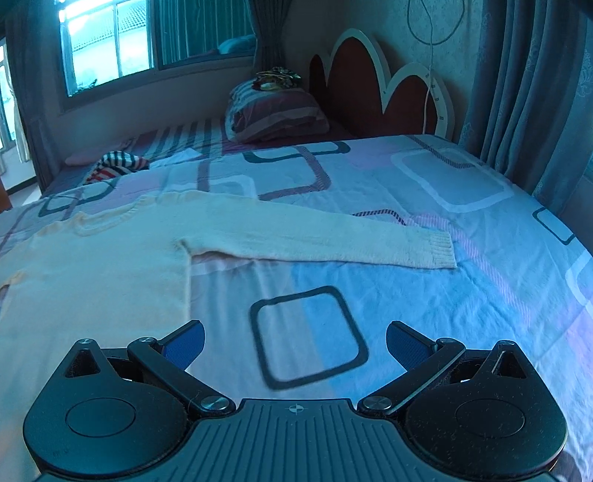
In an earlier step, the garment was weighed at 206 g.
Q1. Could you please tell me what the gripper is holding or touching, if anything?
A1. Nothing; the jaws are open and empty.

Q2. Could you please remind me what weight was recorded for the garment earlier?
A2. The garment's recorded weight was 206 g.

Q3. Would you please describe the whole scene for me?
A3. This is a bedroom with a pale long-sleeved top laid out on a sheet patterned with rounded squares, and a dark two-jawed gripper in the foreground. Behind it are striped bedding, a striped pillow and a headboard with a curved, scalloped top. There are windows at the back left and grey-blue curtains on the right.

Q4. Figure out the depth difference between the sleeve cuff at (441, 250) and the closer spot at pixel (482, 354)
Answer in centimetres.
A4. 28.6 cm, approximately.

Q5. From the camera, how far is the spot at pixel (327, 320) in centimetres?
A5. About 28.9 cm.

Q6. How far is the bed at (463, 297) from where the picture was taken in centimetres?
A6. I'd say 29.9 cm.

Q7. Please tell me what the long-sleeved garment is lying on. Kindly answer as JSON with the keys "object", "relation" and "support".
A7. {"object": "long-sleeved garment", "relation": "on", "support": "patterned bed sheet"}

